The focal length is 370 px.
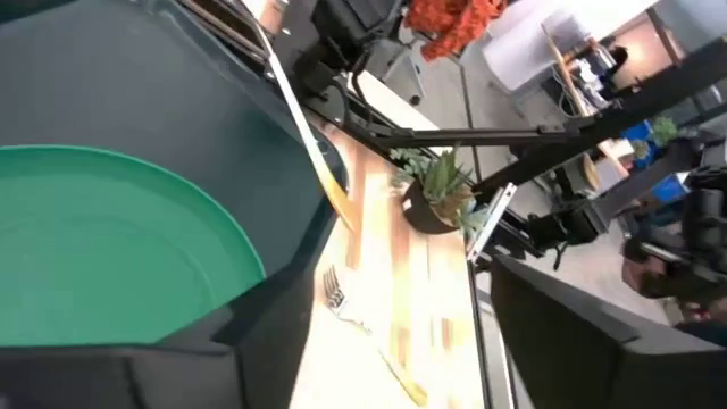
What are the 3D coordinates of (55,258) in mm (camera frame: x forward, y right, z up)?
(252, -216, -35)

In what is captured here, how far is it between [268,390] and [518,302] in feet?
0.20

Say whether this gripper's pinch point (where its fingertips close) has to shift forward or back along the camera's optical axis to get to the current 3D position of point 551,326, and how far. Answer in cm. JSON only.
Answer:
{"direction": "back", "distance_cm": 3.4}

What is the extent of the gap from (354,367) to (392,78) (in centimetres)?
252.5

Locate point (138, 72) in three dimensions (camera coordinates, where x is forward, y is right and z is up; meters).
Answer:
(0.369, -0.232, 0.138)

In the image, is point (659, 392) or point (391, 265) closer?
point (659, 392)

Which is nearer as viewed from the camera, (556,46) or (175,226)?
(175,226)

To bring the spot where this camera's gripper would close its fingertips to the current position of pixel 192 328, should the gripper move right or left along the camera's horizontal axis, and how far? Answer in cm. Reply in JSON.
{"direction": "left", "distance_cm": 4.1}

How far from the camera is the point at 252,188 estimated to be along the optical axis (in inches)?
15.83

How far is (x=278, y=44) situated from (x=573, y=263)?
11.512 ft

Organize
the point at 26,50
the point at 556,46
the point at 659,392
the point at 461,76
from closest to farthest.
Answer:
the point at 659,392 → the point at 26,50 → the point at 461,76 → the point at 556,46

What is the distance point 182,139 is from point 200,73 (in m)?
0.10

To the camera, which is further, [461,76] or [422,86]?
[461,76]

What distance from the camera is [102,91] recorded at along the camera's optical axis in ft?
1.10

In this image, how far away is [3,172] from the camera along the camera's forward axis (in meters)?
0.24

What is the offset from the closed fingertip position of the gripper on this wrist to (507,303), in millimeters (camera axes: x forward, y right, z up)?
(-15, 26, -6)

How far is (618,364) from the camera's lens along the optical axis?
59 mm

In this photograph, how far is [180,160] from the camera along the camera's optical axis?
0.36m

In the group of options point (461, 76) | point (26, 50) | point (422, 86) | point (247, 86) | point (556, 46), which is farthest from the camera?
point (556, 46)

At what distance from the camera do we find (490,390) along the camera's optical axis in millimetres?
526

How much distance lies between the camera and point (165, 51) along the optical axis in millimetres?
402

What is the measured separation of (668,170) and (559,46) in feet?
13.70

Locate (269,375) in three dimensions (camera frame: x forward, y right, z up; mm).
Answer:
(73, -19, -33)

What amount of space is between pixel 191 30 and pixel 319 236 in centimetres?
28.6

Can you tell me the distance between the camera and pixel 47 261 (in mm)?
249

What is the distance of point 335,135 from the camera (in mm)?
542

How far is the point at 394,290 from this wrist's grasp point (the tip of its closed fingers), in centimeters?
38.6
